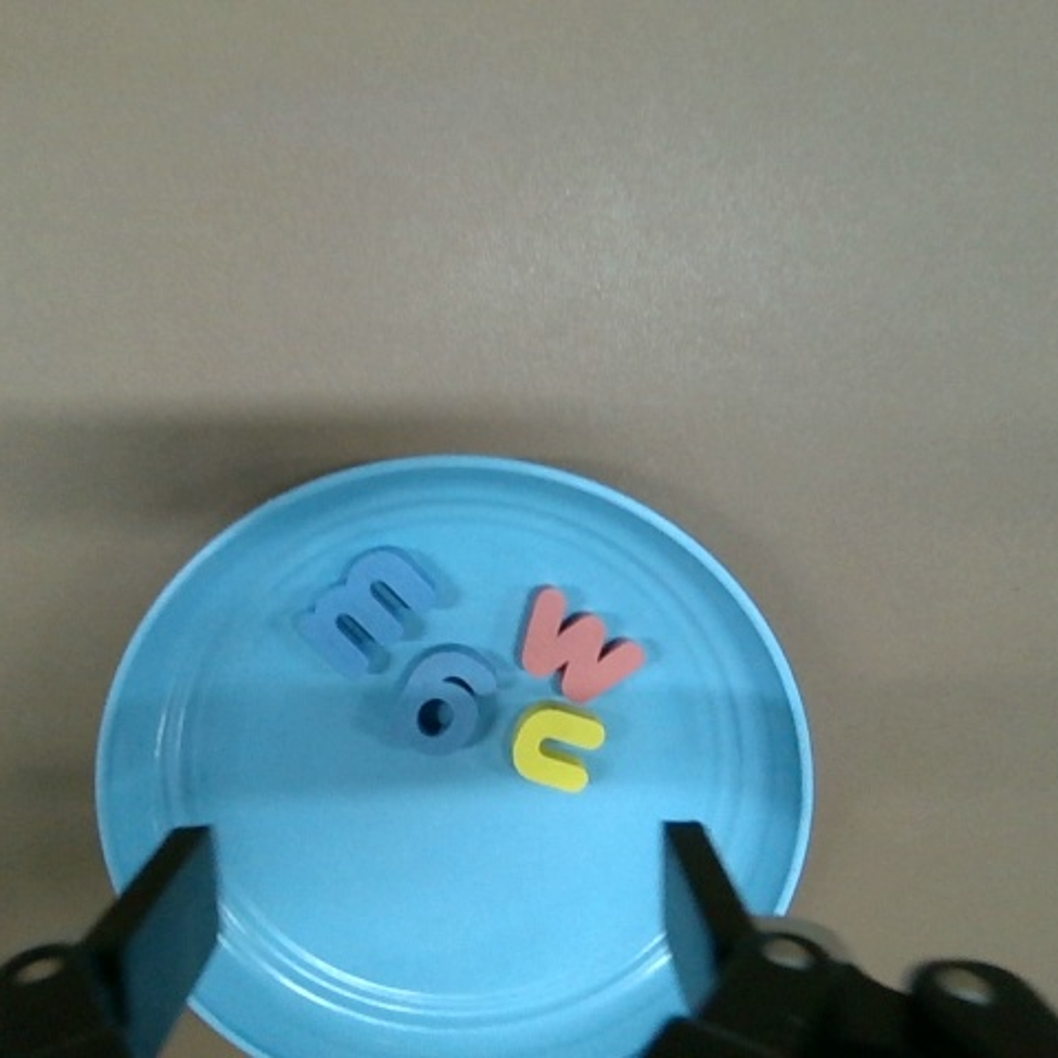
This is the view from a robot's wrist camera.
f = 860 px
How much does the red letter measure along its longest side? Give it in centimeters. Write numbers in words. Three centimetres.
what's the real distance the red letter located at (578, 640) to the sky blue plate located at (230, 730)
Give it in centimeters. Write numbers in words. Ten centimetres.
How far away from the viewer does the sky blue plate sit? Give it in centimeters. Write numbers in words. Twenty-four centimetres.
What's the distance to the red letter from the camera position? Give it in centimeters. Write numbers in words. Twenty-four centimetres.
